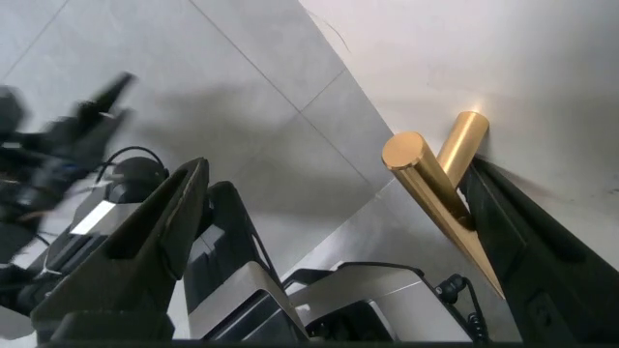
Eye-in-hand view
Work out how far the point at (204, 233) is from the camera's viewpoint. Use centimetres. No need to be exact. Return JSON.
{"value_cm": 62}
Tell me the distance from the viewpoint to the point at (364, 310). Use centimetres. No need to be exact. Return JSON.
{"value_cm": 67}
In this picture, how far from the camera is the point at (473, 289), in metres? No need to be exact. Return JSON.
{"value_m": 0.70}
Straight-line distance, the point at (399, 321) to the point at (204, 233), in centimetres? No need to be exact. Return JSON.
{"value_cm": 43}
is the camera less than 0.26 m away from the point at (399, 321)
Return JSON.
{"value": false}
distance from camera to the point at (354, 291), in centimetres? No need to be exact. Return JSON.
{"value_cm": 70}
